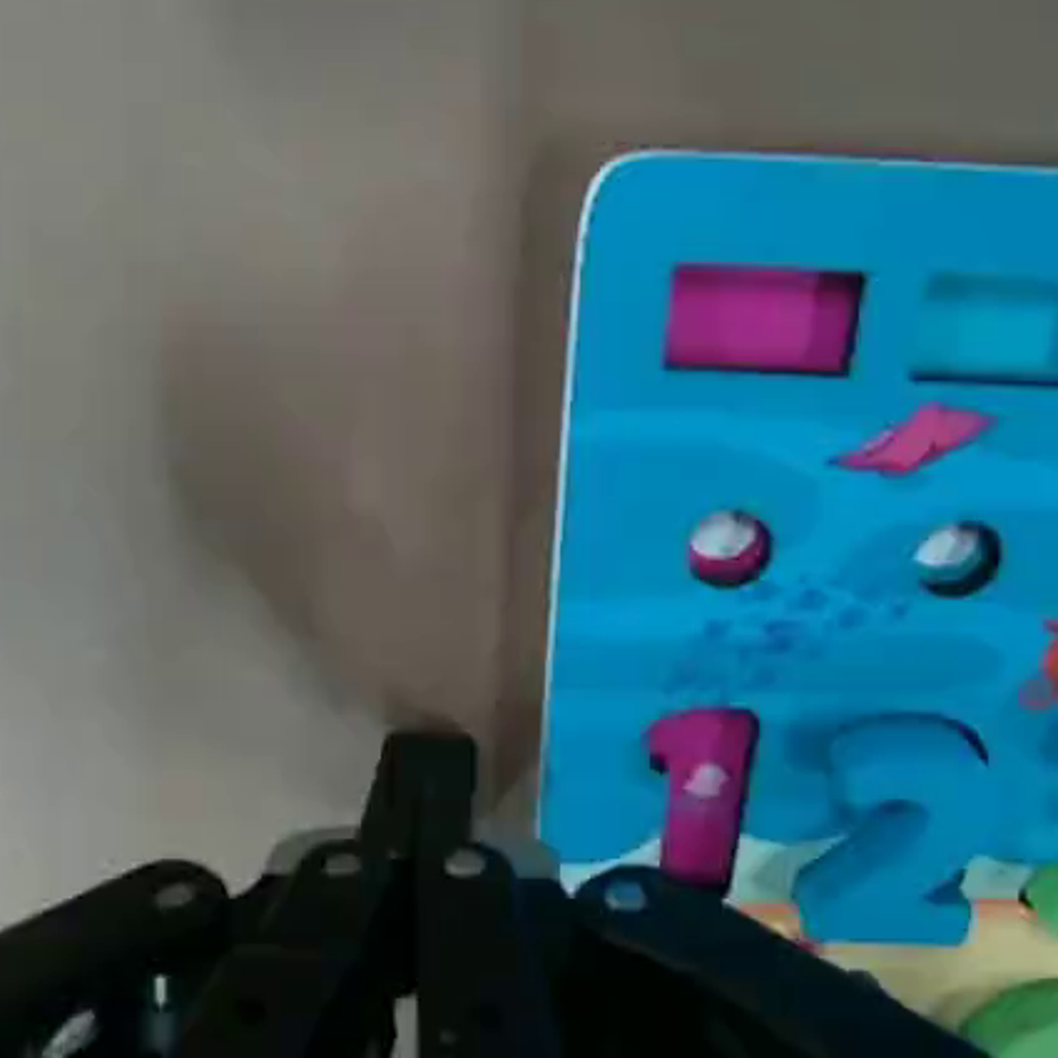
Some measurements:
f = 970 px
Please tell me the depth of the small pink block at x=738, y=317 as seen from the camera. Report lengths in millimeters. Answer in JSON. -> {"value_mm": 128}
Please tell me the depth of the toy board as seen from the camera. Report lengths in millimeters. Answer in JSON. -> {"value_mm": 143}
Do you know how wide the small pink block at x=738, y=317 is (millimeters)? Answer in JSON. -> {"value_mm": 13}
